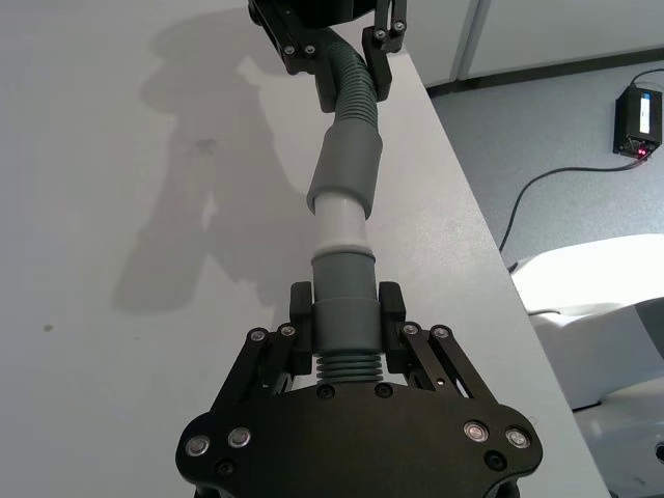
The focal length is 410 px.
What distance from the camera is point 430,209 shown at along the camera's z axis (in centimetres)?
31.8

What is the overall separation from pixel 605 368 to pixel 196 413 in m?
0.50

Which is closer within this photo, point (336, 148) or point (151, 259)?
point (336, 148)

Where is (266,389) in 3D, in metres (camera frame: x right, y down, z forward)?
(-0.020, 0.043, 0.127)

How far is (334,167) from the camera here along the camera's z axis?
17.9cm

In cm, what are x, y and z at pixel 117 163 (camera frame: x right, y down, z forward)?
(-18.2, -7.5, 34.7)

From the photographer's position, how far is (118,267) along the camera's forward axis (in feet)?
0.94

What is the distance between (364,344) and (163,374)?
0.16 metres

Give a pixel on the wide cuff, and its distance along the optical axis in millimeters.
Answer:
[349,166], 179 millimeters

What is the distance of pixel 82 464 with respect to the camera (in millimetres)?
215

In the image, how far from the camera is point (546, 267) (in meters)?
0.62

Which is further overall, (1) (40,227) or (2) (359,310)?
(1) (40,227)

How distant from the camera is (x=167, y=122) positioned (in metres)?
0.38

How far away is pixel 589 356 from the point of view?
1.660 feet

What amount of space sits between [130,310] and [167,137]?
0.575 feet

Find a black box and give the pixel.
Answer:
[639, 118]

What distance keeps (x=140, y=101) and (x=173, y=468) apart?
334 millimetres

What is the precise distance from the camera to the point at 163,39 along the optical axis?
0.46m

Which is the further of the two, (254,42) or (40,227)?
(254,42)
